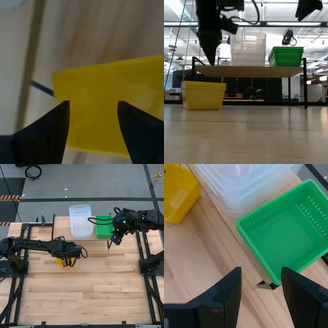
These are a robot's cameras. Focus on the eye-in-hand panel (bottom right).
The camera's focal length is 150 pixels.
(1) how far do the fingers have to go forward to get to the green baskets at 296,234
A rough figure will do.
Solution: Estimated 7 inches.
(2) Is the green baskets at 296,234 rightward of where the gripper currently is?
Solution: Yes.
